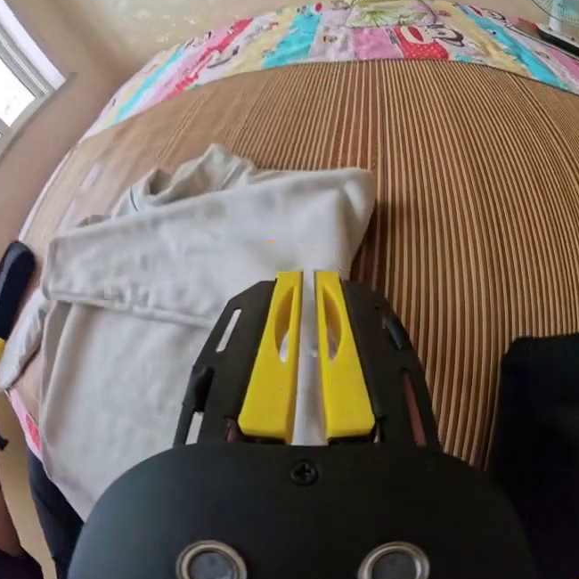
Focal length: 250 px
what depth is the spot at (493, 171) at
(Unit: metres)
0.258 meters
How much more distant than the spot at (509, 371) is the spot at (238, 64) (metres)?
0.436 meters
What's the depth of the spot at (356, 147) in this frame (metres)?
0.337 meters
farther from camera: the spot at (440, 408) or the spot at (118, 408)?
The spot at (118, 408)
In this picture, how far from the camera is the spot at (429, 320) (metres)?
0.231 meters
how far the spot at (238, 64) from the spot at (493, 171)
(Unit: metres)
0.808 meters
